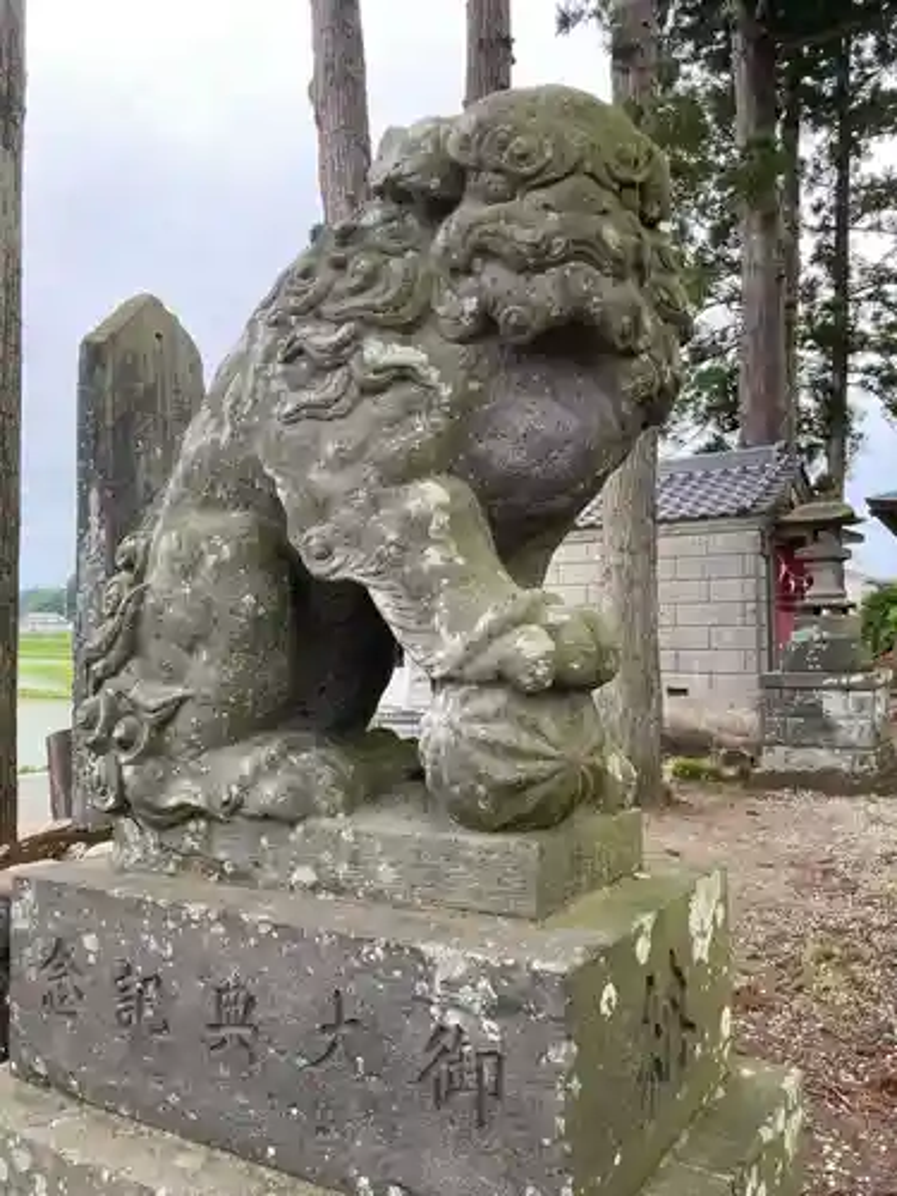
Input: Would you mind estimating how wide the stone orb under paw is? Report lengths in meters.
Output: 0.20
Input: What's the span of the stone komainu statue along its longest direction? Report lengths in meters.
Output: 0.94
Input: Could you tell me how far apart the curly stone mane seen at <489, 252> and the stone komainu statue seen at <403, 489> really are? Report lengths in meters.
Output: 0.29
